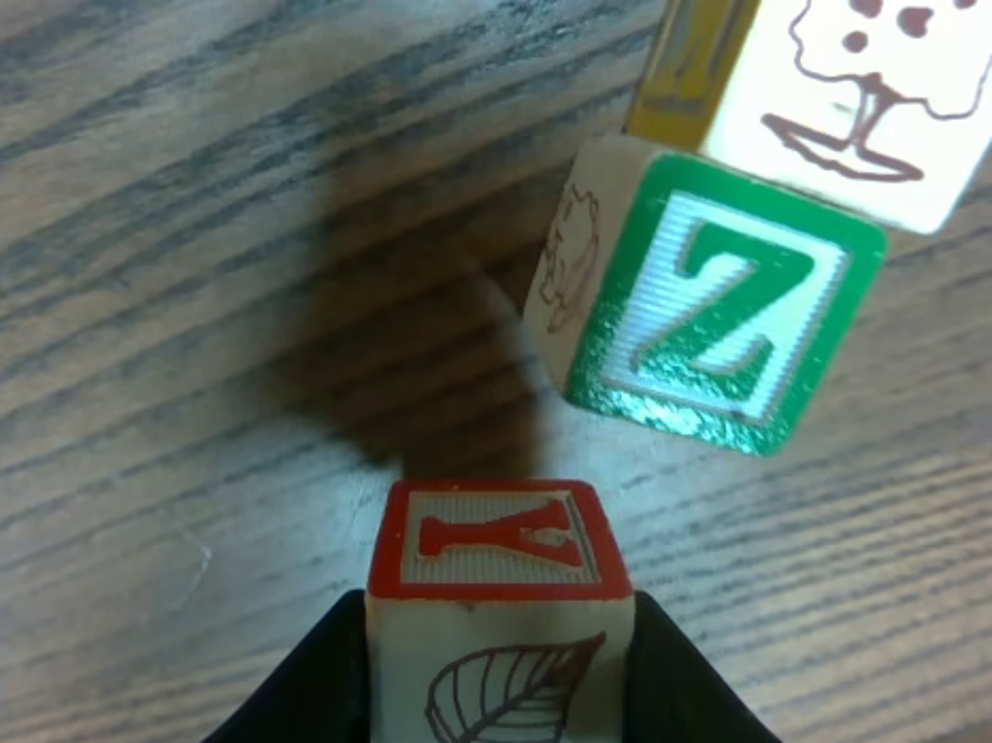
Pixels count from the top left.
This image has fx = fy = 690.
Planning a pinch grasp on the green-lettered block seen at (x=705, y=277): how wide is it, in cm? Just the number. 3.9
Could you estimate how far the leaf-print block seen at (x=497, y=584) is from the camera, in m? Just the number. 0.081
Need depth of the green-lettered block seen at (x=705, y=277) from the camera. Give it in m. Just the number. 0.076
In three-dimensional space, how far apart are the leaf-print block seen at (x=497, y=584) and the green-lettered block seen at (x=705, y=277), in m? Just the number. 0.042
